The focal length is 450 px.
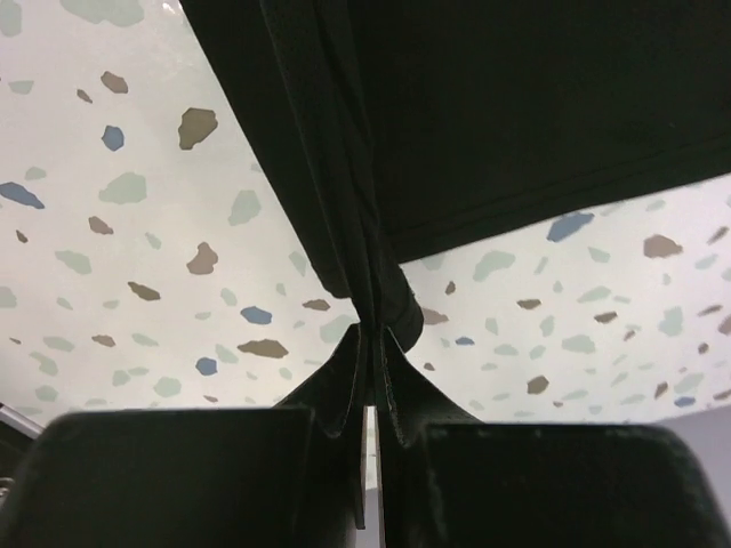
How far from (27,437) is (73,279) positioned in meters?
0.15

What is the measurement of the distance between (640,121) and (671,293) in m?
0.11

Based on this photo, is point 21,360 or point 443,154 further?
point 21,360

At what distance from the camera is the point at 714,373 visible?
29.3 centimetres

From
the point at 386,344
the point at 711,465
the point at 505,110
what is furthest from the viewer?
the point at 711,465

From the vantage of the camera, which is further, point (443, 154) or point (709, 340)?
point (709, 340)

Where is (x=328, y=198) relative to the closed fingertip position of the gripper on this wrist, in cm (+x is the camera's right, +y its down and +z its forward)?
(-1.4, -4.6, 0.1)

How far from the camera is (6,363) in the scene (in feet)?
0.78

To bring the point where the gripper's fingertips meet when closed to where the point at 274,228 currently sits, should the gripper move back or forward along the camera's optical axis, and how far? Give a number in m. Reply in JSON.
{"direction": "forward", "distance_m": 0.046}

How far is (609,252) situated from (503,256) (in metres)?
0.05

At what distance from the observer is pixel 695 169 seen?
0.19m

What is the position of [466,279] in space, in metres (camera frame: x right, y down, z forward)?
(0.045, -0.001, 0.222)

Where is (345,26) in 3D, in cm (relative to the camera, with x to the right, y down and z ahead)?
(-0.9, -7.9, 13.9)

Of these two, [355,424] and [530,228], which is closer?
[355,424]

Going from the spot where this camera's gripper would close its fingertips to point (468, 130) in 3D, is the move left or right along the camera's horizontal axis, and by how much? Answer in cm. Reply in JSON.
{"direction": "right", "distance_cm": 3.7}

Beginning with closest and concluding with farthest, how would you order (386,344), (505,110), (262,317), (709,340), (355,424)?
(355,424)
(386,344)
(505,110)
(262,317)
(709,340)

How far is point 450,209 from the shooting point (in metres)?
0.19

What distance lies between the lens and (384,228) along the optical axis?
0.641 ft

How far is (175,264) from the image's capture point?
0.669 ft

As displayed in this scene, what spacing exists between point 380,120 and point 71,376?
222 millimetres

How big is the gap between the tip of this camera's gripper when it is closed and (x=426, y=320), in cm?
9.4

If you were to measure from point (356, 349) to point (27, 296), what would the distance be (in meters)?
0.18

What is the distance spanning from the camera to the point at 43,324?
0.728ft

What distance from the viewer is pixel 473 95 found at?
0.16m

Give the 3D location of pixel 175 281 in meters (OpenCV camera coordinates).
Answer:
(-0.094, 0.000, 0.210)

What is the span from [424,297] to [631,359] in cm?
14.7

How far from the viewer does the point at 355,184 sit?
0.504 feet
